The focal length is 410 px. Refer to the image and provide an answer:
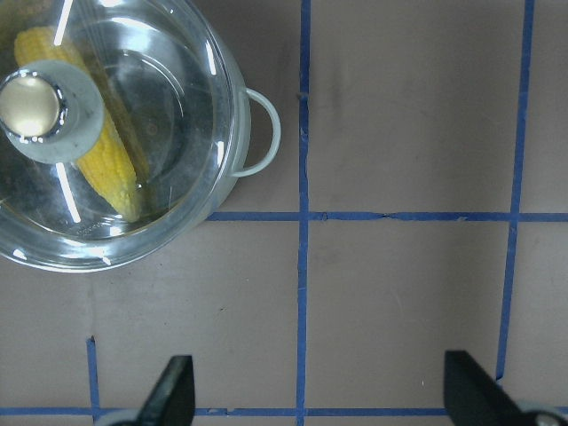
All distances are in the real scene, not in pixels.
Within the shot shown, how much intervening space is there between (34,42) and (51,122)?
0.444 feet

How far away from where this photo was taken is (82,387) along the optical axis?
0.490 meters

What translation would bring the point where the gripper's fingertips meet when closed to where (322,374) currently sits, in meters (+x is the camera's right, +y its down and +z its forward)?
(0.032, 0.133, 0.328)

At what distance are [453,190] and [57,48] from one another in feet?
1.350

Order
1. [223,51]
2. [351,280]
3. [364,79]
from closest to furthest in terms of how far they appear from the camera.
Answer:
[223,51] < [364,79] < [351,280]

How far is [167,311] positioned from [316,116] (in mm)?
279

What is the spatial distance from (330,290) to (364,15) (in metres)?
0.300

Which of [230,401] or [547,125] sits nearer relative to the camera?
[547,125]

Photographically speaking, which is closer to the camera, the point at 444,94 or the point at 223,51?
the point at 223,51

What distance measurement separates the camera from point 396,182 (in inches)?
17.96

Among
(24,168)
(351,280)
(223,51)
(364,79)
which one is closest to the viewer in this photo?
(223,51)

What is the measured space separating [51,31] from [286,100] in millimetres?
224

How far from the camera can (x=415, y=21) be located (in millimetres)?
432

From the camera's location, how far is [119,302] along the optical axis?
0.476 meters

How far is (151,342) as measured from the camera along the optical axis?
48.2 centimetres

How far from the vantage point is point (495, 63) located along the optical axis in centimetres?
43.9

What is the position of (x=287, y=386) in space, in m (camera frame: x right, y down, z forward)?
(0.003, 0.206, 0.490)

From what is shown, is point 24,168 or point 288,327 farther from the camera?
point 288,327

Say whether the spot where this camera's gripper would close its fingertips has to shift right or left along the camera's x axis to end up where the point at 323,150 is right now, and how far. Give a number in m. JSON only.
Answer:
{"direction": "right", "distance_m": 0.029}

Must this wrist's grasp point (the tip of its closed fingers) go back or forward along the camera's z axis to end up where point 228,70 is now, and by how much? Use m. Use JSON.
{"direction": "forward", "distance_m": 0.154}

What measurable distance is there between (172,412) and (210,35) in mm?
269

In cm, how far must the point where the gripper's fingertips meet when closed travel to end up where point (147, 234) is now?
21.7

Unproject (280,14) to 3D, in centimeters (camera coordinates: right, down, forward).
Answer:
(-0.5, -20.7, 43.0)

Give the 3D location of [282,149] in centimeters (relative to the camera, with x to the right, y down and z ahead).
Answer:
(-0.4, -6.9, 45.1)

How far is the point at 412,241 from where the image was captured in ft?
1.529

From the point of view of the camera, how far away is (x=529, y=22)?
1.420ft

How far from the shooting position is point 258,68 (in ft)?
1.438
